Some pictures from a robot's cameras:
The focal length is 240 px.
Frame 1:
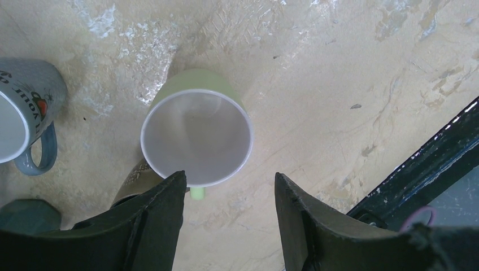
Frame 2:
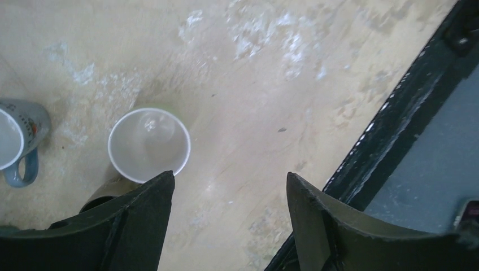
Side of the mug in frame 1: left.
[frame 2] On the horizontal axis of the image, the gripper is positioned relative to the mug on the right.
